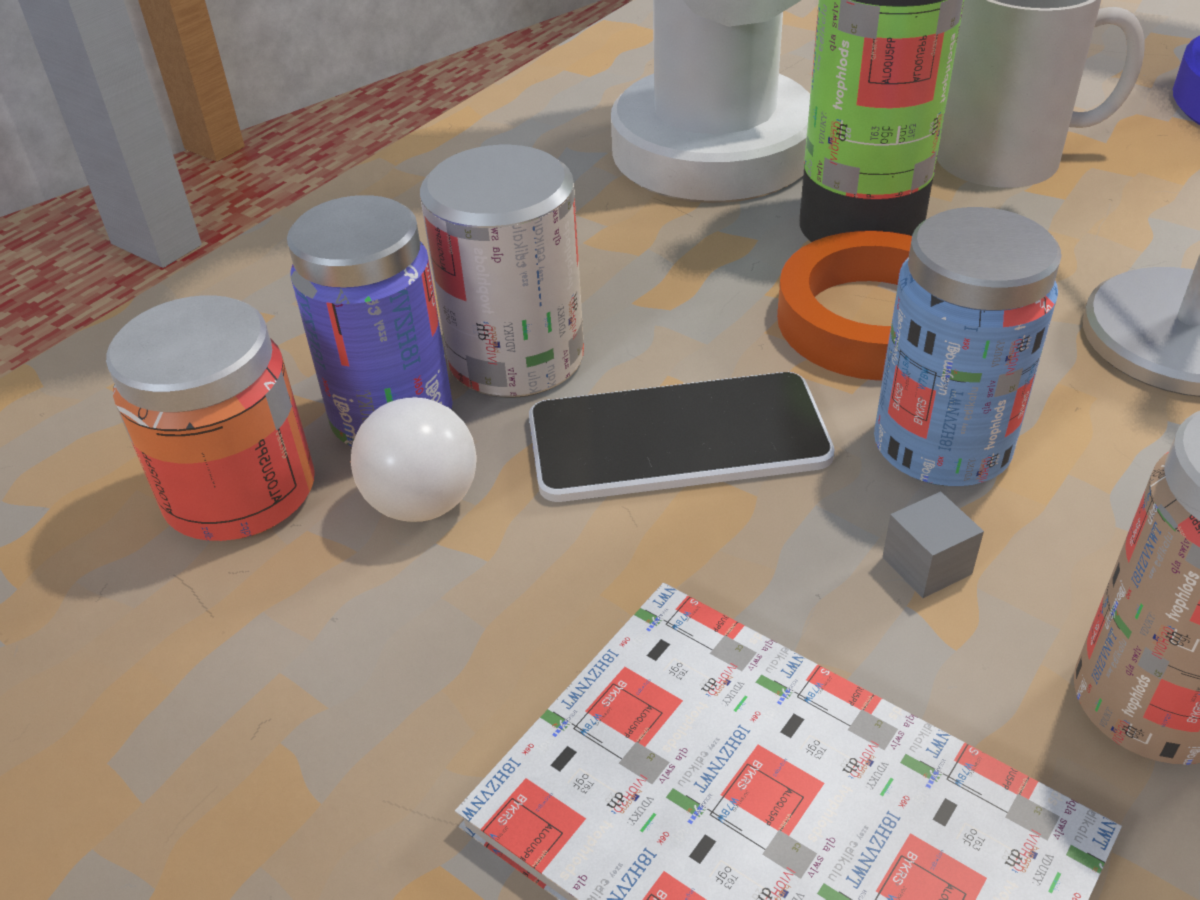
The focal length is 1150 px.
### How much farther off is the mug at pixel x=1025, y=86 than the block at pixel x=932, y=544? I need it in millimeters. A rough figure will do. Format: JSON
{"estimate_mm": 213}

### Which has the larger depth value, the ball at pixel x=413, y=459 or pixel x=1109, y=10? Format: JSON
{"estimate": "pixel x=1109, y=10"}

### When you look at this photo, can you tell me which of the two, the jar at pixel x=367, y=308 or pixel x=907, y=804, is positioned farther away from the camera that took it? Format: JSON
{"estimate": "jar at pixel x=367, y=308"}

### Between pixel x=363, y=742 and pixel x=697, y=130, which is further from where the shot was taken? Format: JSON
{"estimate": "pixel x=697, y=130"}

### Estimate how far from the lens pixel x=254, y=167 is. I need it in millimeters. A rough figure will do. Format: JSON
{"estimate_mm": 2684}

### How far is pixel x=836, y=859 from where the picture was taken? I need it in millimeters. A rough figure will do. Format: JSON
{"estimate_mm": 392}

